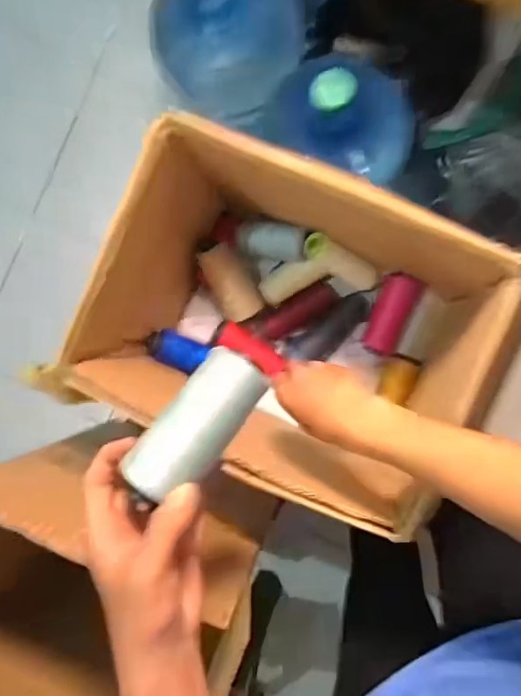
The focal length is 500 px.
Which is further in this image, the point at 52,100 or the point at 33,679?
the point at 52,100

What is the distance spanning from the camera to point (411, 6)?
0.722 meters

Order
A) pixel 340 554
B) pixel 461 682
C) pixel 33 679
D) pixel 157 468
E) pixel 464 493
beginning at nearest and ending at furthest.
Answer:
pixel 157 468, pixel 464 493, pixel 461 682, pixel 33 679, pixel 340 554

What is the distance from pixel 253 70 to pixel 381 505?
0.832 meters

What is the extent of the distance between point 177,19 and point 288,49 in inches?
9.13

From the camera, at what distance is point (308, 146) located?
0.836m

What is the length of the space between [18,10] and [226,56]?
1289 millimetres

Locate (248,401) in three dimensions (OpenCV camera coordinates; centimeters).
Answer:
(-0.7, 3.6, 33.2)

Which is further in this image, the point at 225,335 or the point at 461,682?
the point at 225,335

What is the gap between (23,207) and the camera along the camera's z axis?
213.0 centimetres

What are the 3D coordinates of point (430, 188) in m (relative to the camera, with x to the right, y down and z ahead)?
(0.356, -0.332, 1.015)

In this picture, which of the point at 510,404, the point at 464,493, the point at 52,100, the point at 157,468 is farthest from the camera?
the point at 52,100

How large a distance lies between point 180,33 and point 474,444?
0.844 metres

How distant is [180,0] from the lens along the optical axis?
79.2cm

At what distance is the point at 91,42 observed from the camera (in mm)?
1930

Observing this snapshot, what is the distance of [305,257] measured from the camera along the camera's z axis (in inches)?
25.80

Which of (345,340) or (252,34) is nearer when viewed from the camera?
(345,340)

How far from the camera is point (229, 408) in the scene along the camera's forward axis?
1.069 ft

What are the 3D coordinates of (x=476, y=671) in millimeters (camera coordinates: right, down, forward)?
(205, 306, 455)

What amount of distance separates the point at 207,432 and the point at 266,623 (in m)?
1.081

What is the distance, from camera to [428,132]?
92.0 centimetres

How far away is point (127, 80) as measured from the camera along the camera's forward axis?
163.3 centimetres

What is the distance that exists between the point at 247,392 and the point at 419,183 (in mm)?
845
